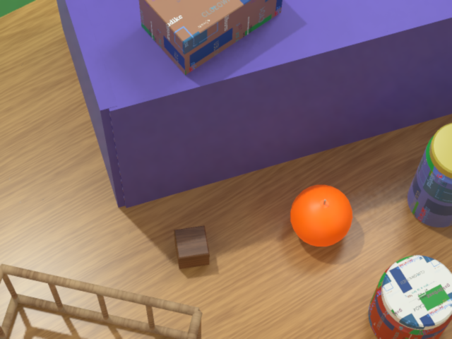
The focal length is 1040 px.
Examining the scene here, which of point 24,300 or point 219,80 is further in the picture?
point 24,300

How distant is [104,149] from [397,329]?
384mm

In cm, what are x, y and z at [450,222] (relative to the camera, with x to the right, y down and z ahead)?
(26.8, 6.3, 123.4)

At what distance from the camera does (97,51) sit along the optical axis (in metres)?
1.069

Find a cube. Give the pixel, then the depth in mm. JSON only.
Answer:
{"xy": [191, 247], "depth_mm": 1193}

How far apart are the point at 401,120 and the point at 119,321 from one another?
426mm

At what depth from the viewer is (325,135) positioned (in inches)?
49.41

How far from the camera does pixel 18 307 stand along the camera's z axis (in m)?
1.195

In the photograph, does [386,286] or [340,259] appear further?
[340,259]

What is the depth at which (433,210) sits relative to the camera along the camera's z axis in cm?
120.6

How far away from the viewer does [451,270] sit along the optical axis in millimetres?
1224

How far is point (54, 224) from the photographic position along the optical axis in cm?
124.2

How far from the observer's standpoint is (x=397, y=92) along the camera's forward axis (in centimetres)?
121.4

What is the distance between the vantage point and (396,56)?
3.717 ft

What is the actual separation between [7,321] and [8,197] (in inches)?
6.35

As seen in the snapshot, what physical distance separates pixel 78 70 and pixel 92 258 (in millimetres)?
232

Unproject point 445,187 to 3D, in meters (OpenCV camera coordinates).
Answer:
(0.243, 0.020, 1.149)

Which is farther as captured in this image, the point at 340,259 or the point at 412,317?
the point at 340,259
